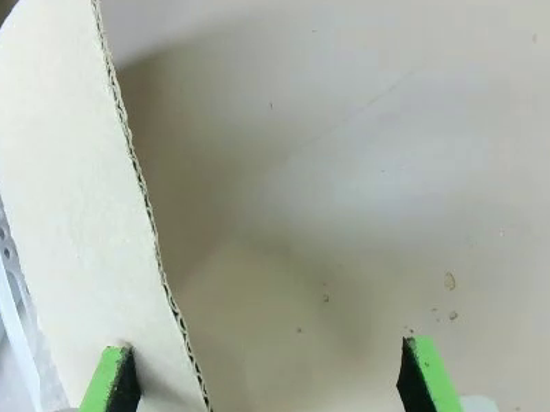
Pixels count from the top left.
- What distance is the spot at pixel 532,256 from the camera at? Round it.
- approx. 28 cm
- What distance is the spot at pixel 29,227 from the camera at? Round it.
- approx. 17 cm
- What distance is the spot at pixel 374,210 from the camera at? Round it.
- approx. 29 cm
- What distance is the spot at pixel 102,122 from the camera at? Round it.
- approx. 12 cm
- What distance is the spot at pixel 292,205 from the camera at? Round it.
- approx. 29 cm
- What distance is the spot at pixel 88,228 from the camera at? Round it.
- approx. 14 cm
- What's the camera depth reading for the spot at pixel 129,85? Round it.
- approx. 30 cm
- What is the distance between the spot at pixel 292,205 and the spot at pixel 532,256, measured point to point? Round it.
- approx. 15 cm
